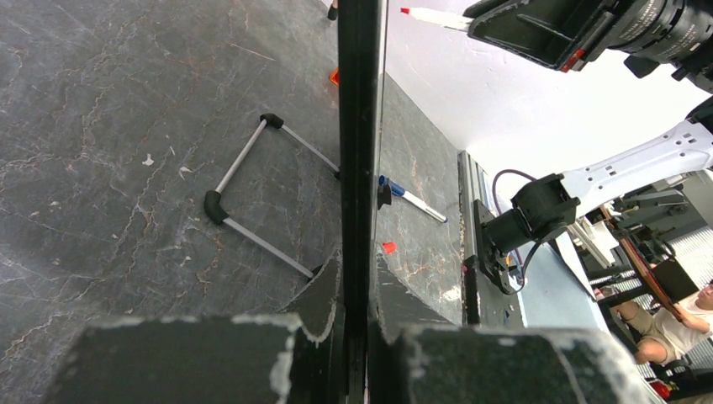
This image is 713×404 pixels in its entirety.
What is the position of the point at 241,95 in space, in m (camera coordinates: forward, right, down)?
(0.363, -0.121, -0.108)

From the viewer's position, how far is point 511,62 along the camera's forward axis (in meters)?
0.745

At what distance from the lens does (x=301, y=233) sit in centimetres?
31.9

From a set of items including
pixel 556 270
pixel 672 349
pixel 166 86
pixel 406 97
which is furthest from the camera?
pixel 672 349

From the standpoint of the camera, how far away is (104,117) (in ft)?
0.796

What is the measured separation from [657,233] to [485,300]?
2227mm

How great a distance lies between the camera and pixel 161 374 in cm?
3.2

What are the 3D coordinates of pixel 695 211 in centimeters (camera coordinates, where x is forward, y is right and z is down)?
(203.0, 187.4, 4.4)

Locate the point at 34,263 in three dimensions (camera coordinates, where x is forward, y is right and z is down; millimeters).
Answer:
(175, -159, 29)

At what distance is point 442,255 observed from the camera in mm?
493

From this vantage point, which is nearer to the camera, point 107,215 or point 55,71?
point 107,215

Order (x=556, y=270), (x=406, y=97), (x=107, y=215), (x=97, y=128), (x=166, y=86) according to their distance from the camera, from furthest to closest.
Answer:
(x=556, y=270) → (x=406, y=97) → (x=166, y=86) → (x=97, y=128) → (x=107, y=215)

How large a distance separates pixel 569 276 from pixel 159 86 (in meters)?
0.975

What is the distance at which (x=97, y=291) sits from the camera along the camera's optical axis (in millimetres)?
187

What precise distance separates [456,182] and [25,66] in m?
0.624

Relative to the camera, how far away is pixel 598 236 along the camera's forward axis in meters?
1.446

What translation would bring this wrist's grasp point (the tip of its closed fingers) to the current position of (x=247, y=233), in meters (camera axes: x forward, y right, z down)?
(0.124, -0.084, 0.004)

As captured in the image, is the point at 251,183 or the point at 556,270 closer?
the point at 251,183

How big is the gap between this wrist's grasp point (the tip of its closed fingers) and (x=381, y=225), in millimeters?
272

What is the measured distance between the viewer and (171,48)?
1.074ft

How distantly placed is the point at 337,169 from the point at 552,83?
582 millimetres

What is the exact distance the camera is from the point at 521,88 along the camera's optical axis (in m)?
0.770

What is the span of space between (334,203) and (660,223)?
2.455 metres

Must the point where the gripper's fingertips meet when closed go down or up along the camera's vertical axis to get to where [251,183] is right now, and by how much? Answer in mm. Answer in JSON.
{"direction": "up", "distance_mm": 36}

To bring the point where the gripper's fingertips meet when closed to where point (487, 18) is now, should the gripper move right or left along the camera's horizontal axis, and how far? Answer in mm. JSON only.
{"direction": "right", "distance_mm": 94}

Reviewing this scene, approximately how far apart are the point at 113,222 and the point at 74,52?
13.7cm

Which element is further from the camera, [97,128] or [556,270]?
[556,270]
